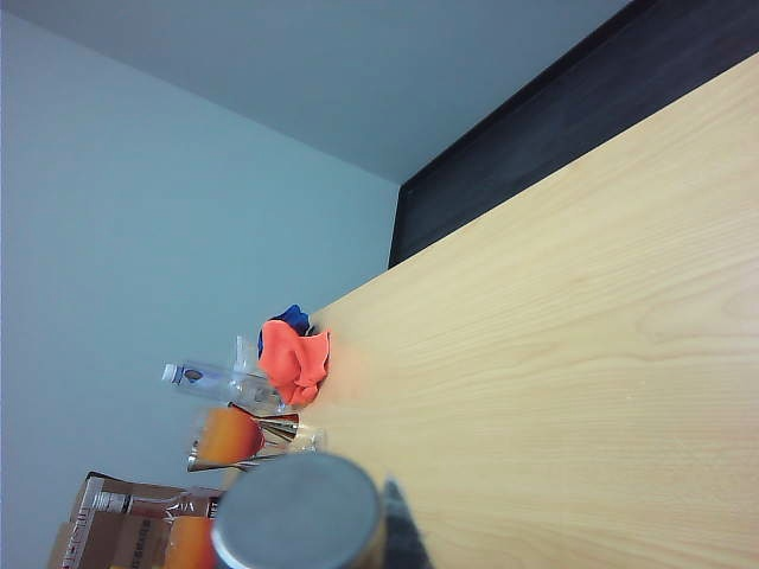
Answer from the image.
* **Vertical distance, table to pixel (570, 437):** 0.0 centimeters.
